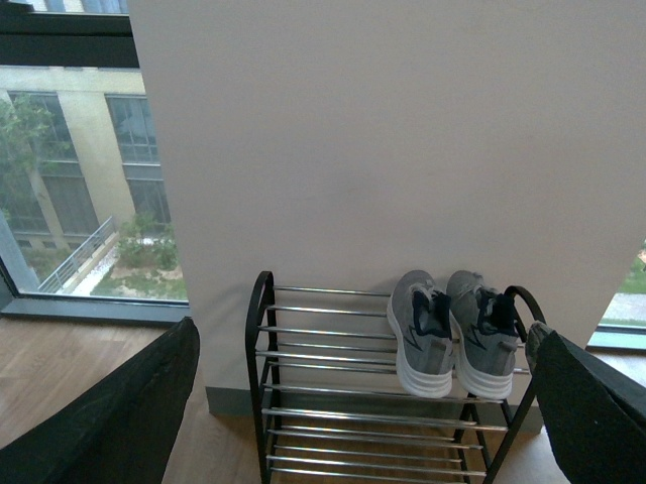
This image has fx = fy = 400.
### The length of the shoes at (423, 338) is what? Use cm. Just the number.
20.7

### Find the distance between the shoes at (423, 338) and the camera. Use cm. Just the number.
56.8

